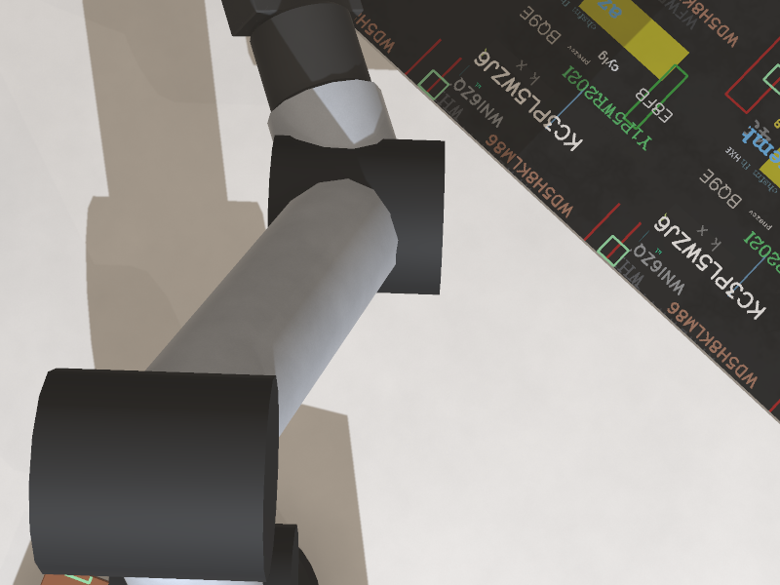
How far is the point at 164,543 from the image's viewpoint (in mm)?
780

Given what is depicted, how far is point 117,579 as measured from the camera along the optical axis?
3.280ft

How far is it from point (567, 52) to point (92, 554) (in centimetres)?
140.0

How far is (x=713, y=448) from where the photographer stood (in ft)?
3.990

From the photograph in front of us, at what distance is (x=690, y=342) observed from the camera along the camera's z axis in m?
1.230

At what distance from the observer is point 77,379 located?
31.50 inches

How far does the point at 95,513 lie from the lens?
77.5 centimetres

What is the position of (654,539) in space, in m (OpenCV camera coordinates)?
(0.172, 0.161, 1.205)

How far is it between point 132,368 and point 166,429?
454 millimetres

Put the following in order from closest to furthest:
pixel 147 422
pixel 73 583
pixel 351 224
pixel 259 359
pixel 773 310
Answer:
pixel 147 422, pixel 259 359, pixel 351 224, pixel 73 583, pixel 773 310

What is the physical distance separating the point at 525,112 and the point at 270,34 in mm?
1025

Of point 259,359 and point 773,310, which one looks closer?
point 259,359

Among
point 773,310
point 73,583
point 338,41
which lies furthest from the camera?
point 773,310

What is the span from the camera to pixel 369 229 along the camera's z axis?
1004 millimetres

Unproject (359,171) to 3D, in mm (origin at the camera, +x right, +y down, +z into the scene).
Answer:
(-17, -68, 1038)

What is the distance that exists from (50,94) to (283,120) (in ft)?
0.853

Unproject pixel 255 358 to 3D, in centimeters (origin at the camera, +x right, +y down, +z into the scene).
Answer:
(-6.2, 3.0, 85.8)

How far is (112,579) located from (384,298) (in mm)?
315

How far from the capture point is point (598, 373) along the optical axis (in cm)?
122.6

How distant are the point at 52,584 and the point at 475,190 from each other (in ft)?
1.243

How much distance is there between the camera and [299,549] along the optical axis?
117.2 centimetres

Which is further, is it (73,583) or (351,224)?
(73,583)

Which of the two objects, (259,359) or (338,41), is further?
(338,41)
